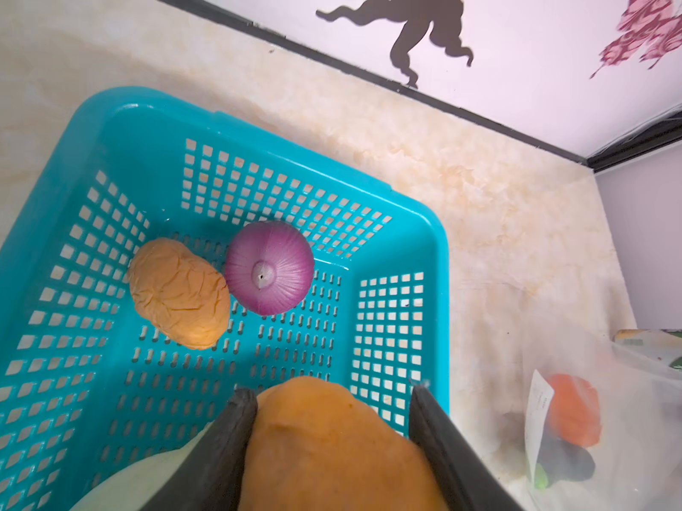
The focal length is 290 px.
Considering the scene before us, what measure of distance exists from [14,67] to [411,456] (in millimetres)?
368

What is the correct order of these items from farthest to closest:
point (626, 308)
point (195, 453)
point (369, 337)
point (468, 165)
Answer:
point (626, 308), point (468, 165), point (369, 337), point (195, 453)

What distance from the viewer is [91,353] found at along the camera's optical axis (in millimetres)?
184

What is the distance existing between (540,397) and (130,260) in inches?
15.95

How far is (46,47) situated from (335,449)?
0.362 metres

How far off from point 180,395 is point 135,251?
11.0cm

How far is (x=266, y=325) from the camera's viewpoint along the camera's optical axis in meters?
0.263

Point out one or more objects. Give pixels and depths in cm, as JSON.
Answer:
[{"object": "purple onion", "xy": [269, 267], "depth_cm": 21.4}, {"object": "teal basket", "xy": [163, 128], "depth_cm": 17.1}]

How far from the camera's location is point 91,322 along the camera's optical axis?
6.98 inches

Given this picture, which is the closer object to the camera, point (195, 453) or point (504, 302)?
point (195, 453)

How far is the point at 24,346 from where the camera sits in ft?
0.439

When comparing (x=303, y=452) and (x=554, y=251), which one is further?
(x=554, y=251)

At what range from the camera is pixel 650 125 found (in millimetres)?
627

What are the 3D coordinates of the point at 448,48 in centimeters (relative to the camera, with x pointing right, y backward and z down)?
(15.7, -41.7, -28.6)

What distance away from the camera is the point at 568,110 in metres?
0.560

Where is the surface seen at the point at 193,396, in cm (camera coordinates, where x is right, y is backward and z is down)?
(-11.8, -22.7, 10.5)

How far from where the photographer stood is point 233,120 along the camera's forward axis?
18.3cm

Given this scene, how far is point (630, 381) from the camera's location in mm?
541
